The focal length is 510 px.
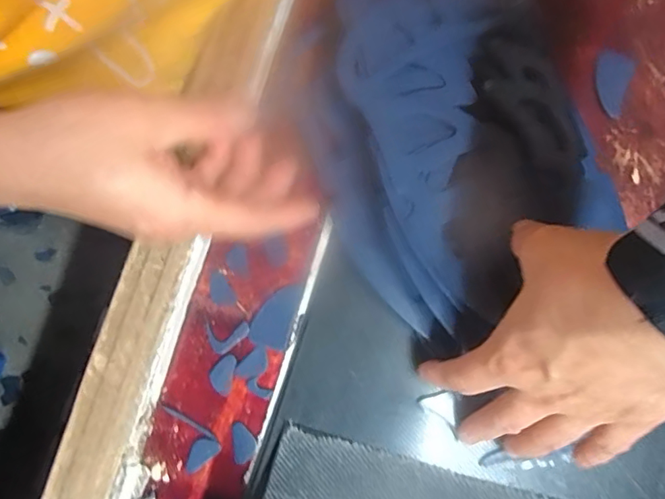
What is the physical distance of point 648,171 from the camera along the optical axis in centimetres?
31.4

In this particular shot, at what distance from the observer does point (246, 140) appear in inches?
10.54

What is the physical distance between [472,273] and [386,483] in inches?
4.81

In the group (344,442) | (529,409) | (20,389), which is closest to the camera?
(529,409)

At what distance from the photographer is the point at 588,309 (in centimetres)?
17.3

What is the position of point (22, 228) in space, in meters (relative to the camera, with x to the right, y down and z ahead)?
(-0.755, -0.051, 1.238)

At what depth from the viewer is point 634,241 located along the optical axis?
159 mm

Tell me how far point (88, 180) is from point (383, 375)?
18.1 centimetres

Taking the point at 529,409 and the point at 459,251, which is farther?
the point at 459,251

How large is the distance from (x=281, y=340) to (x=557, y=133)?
18.9cm

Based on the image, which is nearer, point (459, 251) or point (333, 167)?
point (459, 251)

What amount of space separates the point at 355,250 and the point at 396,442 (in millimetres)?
108

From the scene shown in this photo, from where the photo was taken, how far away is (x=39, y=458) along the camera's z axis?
46.69 inches

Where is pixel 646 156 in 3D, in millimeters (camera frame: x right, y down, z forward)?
(195, -58, 315)

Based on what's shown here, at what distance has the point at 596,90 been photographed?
1.047ft

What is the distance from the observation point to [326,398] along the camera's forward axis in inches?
11.24

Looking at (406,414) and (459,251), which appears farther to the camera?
(406,414)

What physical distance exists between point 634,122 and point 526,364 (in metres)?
0.204

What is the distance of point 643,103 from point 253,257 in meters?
0.261

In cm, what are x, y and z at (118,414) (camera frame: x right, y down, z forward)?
(-11.2, 8.6, 26.6)

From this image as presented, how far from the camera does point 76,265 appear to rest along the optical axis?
48.29 inches

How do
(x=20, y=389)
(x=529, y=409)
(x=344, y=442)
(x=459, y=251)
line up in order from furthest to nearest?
(x=20, y=389), (x=344, y=442), (x=459, y=251), (x=529, y=409)

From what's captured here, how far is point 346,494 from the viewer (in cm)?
26.8
